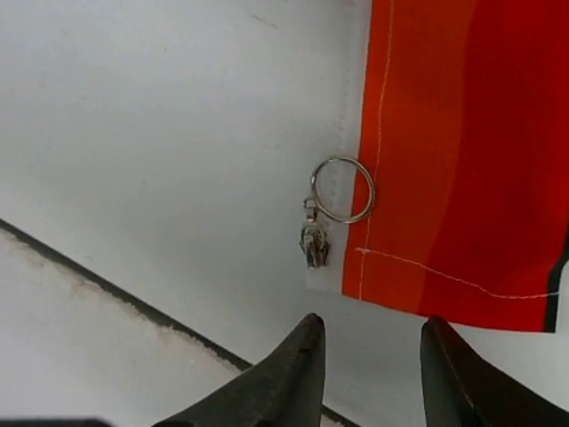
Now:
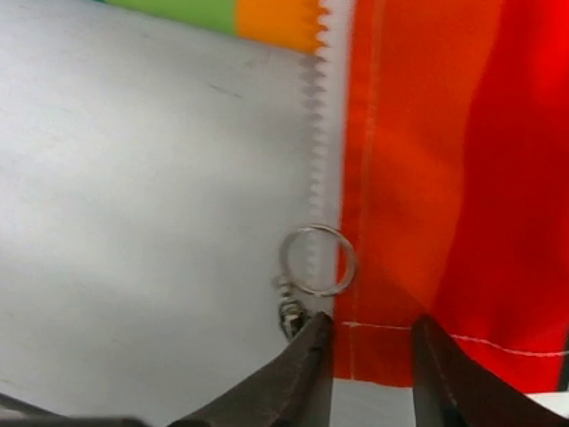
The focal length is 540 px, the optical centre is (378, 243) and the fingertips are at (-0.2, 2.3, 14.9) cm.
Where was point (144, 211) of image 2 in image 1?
[201, 131]
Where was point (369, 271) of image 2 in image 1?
[381, 204]
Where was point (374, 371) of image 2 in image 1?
[381, 294]
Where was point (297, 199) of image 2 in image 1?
[328, 130]
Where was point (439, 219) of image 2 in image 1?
[441, 155]
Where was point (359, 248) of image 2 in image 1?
[374, 181]
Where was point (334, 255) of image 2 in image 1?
[352, 185]
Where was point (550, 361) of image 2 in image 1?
[534, 303]
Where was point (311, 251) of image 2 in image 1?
[334, 180]
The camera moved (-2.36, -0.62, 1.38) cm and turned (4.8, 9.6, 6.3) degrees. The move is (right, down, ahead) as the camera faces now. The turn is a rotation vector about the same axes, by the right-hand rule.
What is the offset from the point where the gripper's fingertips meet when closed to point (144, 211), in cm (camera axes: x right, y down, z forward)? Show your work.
Match in image 1: (201, 131)
Lens distortion: small
With the camera's turn undone = (201, 131) rotated by (-4.8, -9.6, -6.3) degrees = (87, 197)
Parallax in x = 87 - 144 = -57 px
Pixels from centre = 87 - 378 = -291 px
Depth = (focal length · move right - pixels from centre · move ahead) / parallax = (540 · (-2.36) - (-291) · 1.38) / (-57) = (-1274.4 - (-401.58)) / (-57) = -872.82 / (-57) = 15.3 cm
Right of the camera = (x - centre x) · depth / focal length = (144 - 378) · 15.3 / 540 = -6.6 cm
Down from the camera = (y - centre y) · depth / focal length = (211 - 243) · 15.3 / 540 = -0.9 cm
Offset = (right, down, depth) - fingertips = (-6.6, -0.9, 15.3) - (-0.2, 2.3, 14.9) = (-6.4, -3.2, 0.4) cm
Between the fingers? no
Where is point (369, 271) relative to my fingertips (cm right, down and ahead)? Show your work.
Match in image 1: (381, 204)
Lens distortion: small
With the camera's turn undone = (381, 204) rotated by (-4.8, -9.6, -6.3) degrees = (288, 254)
Parallax in x = 288 - 369 = -81 px
Pixels from centre = 288 - 378 = -90 px
Depth = (focal length · move right - pixels from centre · move ahead) / parallax = (540 · (-2.36) - (-90) · 1.38) / (-81) = (-1274.4 - (-124.2)) / (-81) = -1150.2 / (-81) = 14.2 cm
Right of the camera = (x - centre x) · depth / focal length = (369 - 378) · 14.2 / 540 = -0.2 cm
Down from the camera = (y - centre y) · depth / focal length = (271 - 243) · 14.2 / 540 = 0.7 cm
Offset = (right, down, depth) - fingertips = (-0.2, 0.7, 14.2) - (-0.2, 2.3, 14.9) = (0.0, -1.6, -0.7) cm
Between the fingers? maybe
